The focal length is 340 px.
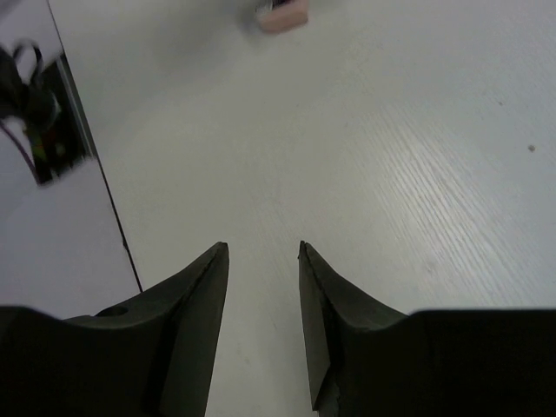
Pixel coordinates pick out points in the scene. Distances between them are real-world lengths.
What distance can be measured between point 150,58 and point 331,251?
0.412 m

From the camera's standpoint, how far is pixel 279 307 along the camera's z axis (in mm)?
394

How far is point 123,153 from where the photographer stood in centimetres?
51.5

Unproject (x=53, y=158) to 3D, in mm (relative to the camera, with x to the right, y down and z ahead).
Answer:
(-372, -91, 557)

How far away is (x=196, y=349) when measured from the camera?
0.096m

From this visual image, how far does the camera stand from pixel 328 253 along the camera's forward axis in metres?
0.385

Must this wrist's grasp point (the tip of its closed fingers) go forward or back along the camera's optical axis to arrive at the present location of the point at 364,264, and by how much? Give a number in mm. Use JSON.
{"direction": "forward", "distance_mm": 221}

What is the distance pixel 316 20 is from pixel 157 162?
0.950ft

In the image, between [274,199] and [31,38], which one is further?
[31,38]

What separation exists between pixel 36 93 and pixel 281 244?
0.456 m

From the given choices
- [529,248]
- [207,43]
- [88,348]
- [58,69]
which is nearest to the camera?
[88,348]

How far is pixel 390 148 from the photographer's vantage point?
38.0cm

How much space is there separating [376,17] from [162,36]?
32.4 cm

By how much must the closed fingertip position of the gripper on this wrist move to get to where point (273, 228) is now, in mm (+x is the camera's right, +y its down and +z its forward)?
(0, 1, 264)

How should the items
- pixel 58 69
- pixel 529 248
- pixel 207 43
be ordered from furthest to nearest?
1. pixel 58 69
2. pixel 207 43
3. pixel 529 248

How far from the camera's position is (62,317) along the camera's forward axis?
1.644 ft

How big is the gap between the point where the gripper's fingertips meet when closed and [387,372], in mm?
106

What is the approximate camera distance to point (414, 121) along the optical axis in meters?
0.376

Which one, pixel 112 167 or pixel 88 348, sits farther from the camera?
pixel 112 167

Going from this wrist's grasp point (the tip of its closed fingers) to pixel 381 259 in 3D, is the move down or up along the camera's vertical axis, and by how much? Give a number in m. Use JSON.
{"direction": "down", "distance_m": 0.032}

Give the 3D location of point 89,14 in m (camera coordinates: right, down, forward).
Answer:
(-0.336, -0.353, 0.596)

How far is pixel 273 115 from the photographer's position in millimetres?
438

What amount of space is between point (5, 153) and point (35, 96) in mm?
166

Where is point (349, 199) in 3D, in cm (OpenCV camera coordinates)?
(8.1, -1.6, 38.7)

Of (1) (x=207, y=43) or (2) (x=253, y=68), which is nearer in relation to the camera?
(2) (x=253, y=68)

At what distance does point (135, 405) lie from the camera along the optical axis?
6.3 centimetres

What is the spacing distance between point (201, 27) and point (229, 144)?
0.199 meters
